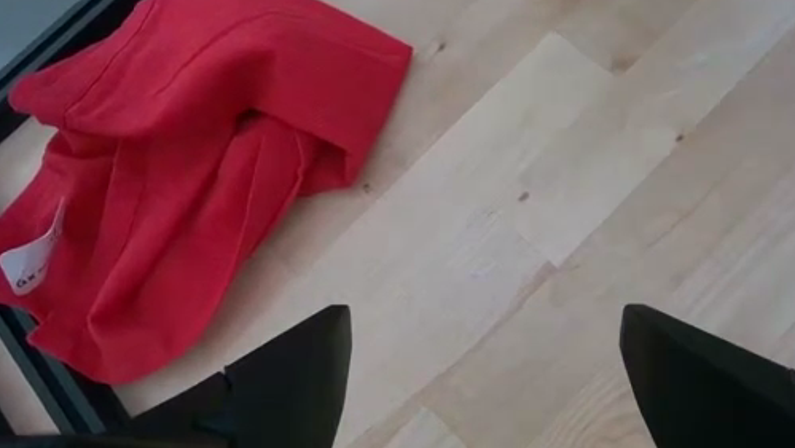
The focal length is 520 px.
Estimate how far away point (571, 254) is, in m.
0.255
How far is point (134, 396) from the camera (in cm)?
27.0
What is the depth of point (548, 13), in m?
0.289
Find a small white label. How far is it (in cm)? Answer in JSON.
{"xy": [34, 254], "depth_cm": 26.0}
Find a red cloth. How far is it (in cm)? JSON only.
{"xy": [169, 158], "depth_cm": 26.5}
